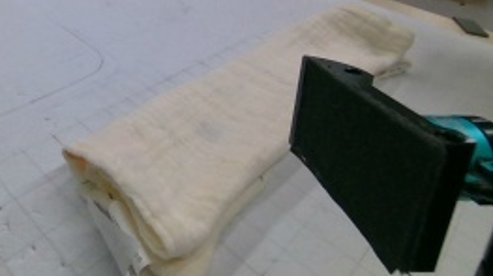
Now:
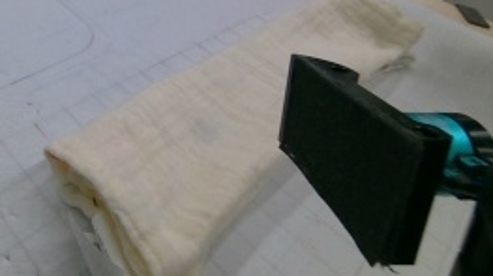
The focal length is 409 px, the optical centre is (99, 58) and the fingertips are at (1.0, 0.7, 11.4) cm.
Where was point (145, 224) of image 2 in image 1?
[157, 205]
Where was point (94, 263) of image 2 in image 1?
[113, 242]
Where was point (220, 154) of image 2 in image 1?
[224, 150]
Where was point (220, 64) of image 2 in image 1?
[221, 75]
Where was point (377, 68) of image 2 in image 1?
[373, 73]
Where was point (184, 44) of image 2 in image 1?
[187, 62]
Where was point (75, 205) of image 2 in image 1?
[93, 200]
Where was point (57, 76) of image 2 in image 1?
[71, 94]
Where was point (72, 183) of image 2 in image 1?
[89, 180]
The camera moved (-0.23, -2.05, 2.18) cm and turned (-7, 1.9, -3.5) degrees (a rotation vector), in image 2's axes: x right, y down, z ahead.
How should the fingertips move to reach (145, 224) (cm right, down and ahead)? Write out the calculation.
Same point in image 1: (157, 205)
Lens distortion: small
Without the rotation = (157, 205) rotated by (7, -1.9, 3.5) degrees = (134, 153)
Shift in y = 153 - 224 = -71 px
Pixels from centre = 153 - 58 = 95 px
Depth = (focal length * move down - pixels from centre * move ahead) / shift = (409 * (-2.05) - 95 * 2.18) / (-71) = (-838.45 - 207.1) / (-71) = -1045.55 / (-71) = 14.7 cm
Right of the camera = (x - centre x) * depth / focal length = (145 - 99) * 14.7 / 409 = 1.7 cm
Down from the camera = (y - centre y) * depth / focal length = (224 - 58) * 14.7 / 409 = 6.0 cm
Offset = (right, down, depth) - fingertips = (1.7, 6.0, 14.7) - (1.0, 0.7, 11.4) = (0.7, 5.3, 3.3) cm
Between the fingers? no
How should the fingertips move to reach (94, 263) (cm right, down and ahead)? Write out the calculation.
Same point in image 1: (113, 242)
Lens distortion: small
Without the rotation = (113, 242) rotated by (7, -1.9, 3.5) degrees = (90, 185)
Shift in y = 185 - 263 = -78 px
Pixels from centre = 185 - 58 = 127 px
Depth = (focal length * move down - pixels from centre * move ahead) / shift = (409 * (-2.05) - 127 * 2.18) / (-78) = (-838.45 - 276.86) / (-78) = -1115.31 / (-78) = 14.3 cm
Right of the camera = (x - centre x) * depth / focal length = (94 - 99) * 14.3 / 409 = -0.2 cm
Down from the camera = (y - centre y) * depth / focal length = (263 - 58) * 14.3 / 409 = 7.2 cm
Offset = (right, down, depth) - fingertips = (-0.2, 7.2, 14.3) - (1.0, 0.7, 11.4) = (-1.2, 6.5, 2.9) cm
Between the fingers? no
